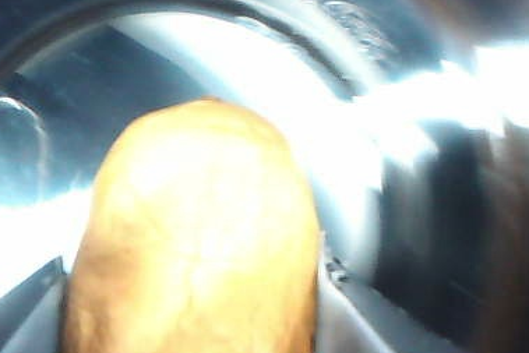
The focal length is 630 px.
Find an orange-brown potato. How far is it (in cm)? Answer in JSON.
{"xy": [189, 314], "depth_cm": 10.1}
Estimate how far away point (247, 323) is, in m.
0.102
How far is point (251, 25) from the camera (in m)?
0.206
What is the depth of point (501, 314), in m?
0.165
